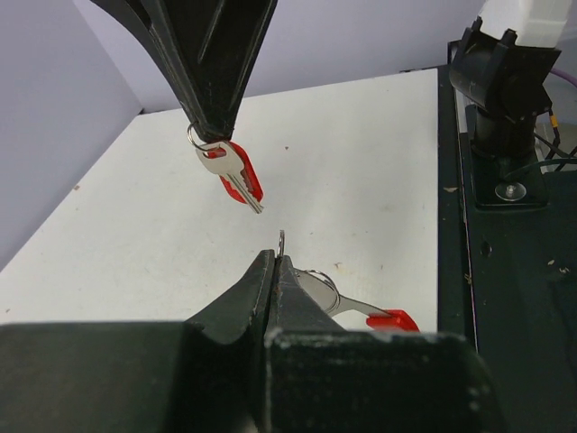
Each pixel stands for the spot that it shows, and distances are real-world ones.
The segment joining the spot at (18, 313) and the spot at (462, 277) has a length of 23.8in.
The camera is separated from the spot at (422, 324) by 13.0in.
As for the spot at (465, 270) and the spot at (18, 313), the farther away is the spot at (18, 313).
In this image, the depth of the spot at (261, 60) is roughly 29.6in.
From the viewpoint of this photo, the spot at (205, 162) is 7.2in away.
The estimated depth of the spot at (352, 209) from the camera is 17.9in.
